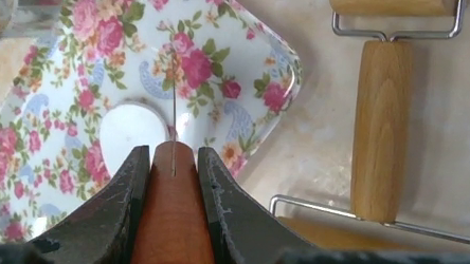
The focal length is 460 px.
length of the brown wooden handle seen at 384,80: 0.088 metres
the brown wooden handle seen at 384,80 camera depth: 0.221 metres
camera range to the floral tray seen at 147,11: 0.342 metres
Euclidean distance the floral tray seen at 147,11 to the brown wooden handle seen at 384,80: 0.183 metres
